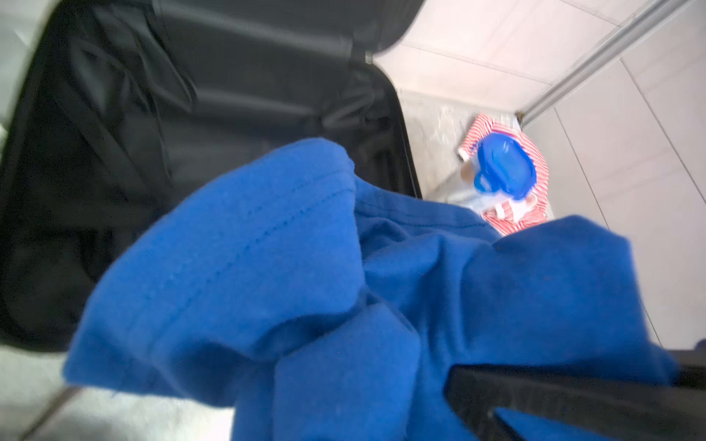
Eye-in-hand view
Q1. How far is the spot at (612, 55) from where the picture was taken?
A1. ~508 mm

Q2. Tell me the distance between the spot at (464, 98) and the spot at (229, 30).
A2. ~512 mm

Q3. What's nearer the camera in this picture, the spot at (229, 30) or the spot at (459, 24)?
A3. The spot at (229, 30)

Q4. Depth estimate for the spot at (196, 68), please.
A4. ~309 mm

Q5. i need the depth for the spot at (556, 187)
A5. ~556 mm

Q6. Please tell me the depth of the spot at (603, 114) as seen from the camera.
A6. ~545 mm

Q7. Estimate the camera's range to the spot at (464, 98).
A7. ~575 mm

